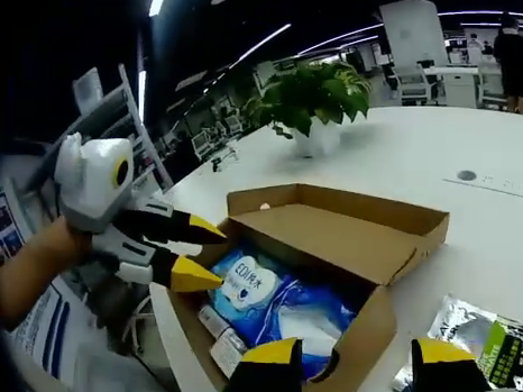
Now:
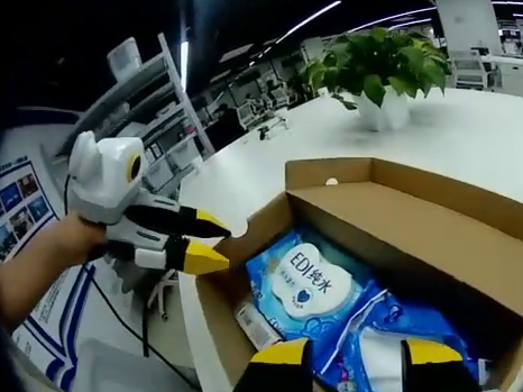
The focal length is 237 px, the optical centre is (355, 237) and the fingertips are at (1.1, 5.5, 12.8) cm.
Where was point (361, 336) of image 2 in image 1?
[280, 313]
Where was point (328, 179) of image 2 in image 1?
[261, 204]
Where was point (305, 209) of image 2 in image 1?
[244, 230]
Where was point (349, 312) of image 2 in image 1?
[271, 298]
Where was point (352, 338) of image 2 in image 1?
[274, 316]
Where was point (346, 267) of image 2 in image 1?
[272, 269]
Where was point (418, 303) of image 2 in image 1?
[317, 285]
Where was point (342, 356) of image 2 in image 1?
[269, 329]
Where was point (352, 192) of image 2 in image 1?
[281, 213]
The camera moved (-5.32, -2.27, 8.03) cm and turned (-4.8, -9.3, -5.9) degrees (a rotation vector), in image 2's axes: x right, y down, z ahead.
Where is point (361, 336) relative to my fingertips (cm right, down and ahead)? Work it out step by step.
In image 1: (280, 313)
Lens distortion: small
With the camera's turn undone = (280, 313) rotated by (4.8, 9.3, 5.9) degrees = (316, 284)
Shift in y = 284 - 336 = -52 px
Pixels from centre = 284 - 237 = 47 px
Depth = (focal length * move down - pixels from centre * move ahead) / shift = (237 * (-2.27) - 47 * 8.03) / (-52) = (-537.99 - 377.41) / (-52) = -915.4 / (-52) = 17.6 cm
Right of the camera: about 0.5 cm
Down from the camera: about 7.8 cm
From the fingertips = (right, down, depth) - fingertips = (0.5, 7.8, 17.6) - (1.1, 5.5, 12.8) = (-0.6, 2.3, 4.8) cm
Between the fingers? no
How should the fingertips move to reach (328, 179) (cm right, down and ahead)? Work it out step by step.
In image 1: (261, 204)
Lens distortion: too large to triangulate
Depth by eye: about 32.7 cm
Right of the camera: about -3.9 cm
Down from the camera: about -8.3 cm
From the fingertips = (right, down, depth) - fingertips = (-3.9, -8.3, 32.7) - (1.1, 5.5, 12.8) = (-5.0, -13.8, 19.9) cm
Between the fingers? no
